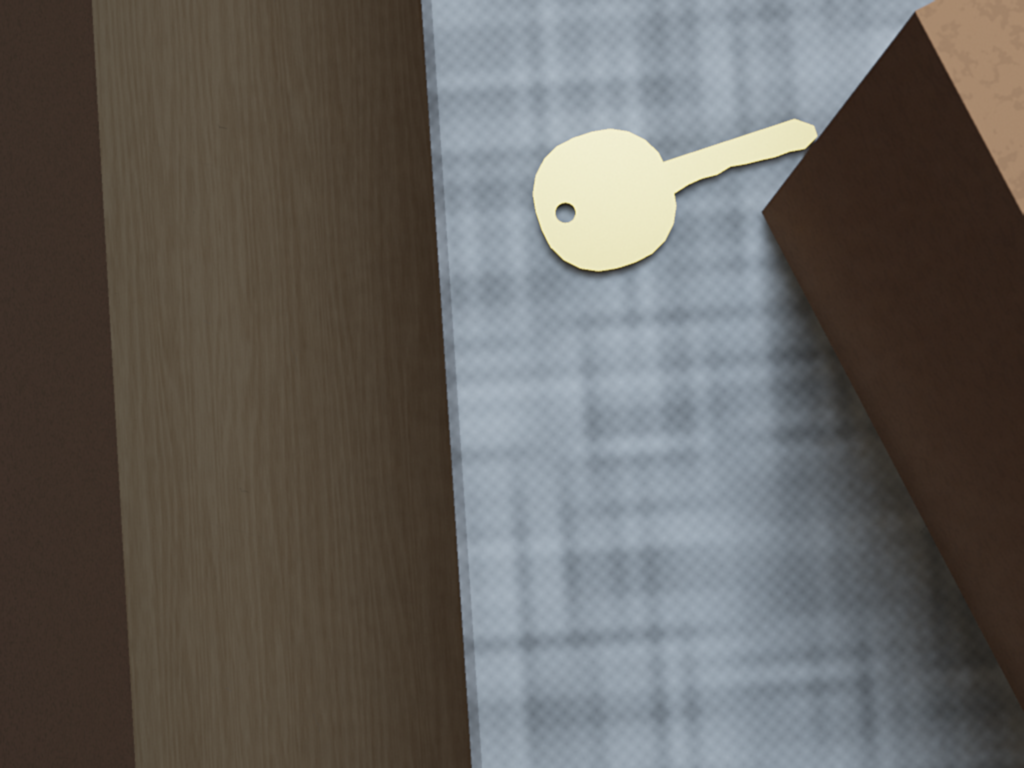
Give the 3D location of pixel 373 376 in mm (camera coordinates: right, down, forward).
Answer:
(-72, -4, 1167)

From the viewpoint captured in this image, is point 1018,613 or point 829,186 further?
point 1018,613

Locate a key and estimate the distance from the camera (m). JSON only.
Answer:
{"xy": [634, 190], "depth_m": 0.423}

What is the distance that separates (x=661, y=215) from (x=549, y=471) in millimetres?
53

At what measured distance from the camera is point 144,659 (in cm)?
115.9

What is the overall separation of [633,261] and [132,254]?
783 millimetres

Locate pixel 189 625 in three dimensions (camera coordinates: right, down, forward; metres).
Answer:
(-0.167, 0.125, 1.160)

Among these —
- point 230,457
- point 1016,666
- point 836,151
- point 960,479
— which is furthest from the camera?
point 230,457

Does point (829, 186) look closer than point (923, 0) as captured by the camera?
Yes

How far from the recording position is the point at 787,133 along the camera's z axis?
0.424m

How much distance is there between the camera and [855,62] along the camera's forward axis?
42.7 centimetres

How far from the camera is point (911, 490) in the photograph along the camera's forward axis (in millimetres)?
418

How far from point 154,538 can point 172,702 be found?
3.34 inches

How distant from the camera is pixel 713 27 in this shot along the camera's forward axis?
1.404 feet

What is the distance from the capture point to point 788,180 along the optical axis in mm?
383

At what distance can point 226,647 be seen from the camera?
1159mm

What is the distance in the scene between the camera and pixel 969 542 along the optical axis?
1.272 ft

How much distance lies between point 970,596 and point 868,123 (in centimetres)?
13.6
